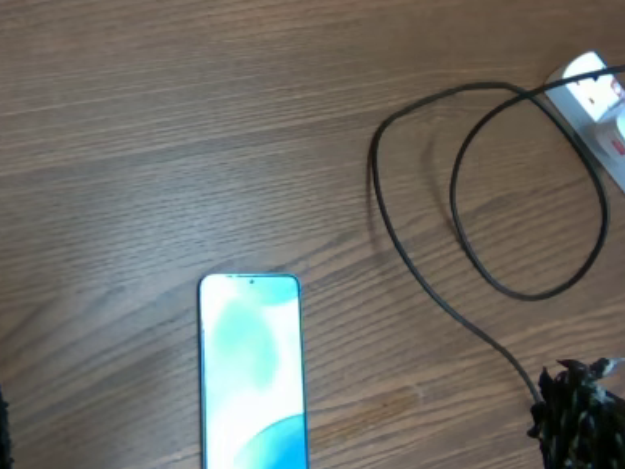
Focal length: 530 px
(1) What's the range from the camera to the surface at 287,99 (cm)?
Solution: The depth is 42.6 centimeters.
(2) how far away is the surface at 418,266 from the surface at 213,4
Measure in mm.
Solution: Approximately 273 millimeters.
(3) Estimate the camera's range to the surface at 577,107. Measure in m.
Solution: Roughly 0.514 meters from the viewpoint.
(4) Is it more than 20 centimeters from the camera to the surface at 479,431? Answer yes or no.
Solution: yes
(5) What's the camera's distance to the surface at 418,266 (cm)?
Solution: That's 44.8 centimeters.
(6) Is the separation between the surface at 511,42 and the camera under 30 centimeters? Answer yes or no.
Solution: no
